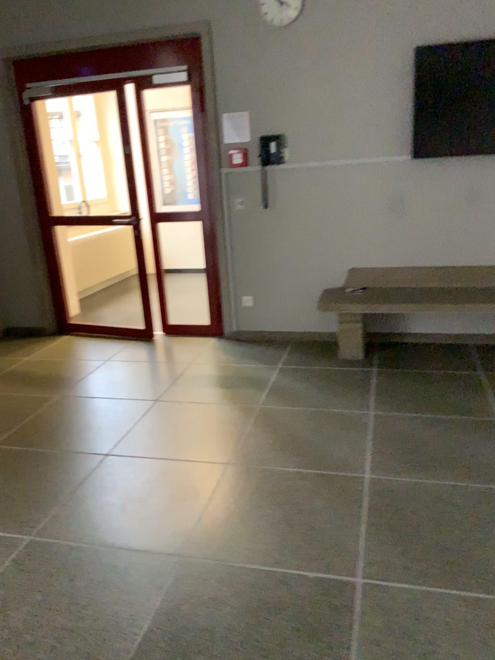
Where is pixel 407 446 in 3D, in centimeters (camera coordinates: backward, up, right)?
(-281, -64, 83)

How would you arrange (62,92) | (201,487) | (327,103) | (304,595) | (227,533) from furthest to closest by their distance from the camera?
(62,92) → (327,103) → (201,487) → (227,533) → (304,595)

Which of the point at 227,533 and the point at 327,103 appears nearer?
the point at 227,533

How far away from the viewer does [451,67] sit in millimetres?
3646

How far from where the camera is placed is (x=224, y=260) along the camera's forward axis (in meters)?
4.57

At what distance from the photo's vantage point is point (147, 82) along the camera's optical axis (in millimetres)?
4340

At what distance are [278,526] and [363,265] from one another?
2.51 metres

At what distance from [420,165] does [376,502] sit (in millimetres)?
2601

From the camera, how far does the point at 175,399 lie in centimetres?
356

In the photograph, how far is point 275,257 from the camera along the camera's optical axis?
4.45 m

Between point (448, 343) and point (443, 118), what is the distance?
1623 mm

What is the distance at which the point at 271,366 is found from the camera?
4031 mm

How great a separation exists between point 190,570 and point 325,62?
136 inches

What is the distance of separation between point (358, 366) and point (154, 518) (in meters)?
2.03

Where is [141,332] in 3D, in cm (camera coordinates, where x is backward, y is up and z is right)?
(-484, -9, -93)

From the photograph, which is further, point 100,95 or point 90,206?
point 90,206

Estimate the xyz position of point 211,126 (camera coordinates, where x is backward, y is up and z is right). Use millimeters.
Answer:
(-4250, 1532, -273)

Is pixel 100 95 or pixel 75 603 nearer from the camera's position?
pixel 75 603

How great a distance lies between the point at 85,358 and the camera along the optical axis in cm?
440

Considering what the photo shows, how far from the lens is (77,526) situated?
7.72 feet

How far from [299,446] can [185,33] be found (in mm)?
3180

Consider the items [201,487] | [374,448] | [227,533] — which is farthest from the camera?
[374,448]

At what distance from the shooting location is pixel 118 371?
4094 millimetres
